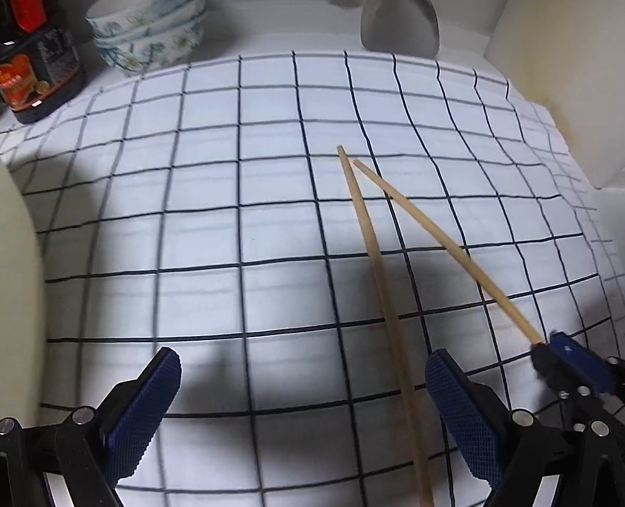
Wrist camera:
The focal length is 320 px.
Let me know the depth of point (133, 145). By my estimate, point (133, 145) is 20.1 centimeters from the camera.
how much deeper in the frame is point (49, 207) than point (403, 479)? Point (49, 207) is farther from the camera than point (403, 479) by 5.1 centimeters.
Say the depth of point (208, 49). Measured from the camera, point (208, 49) is 28.6 centimeters away.
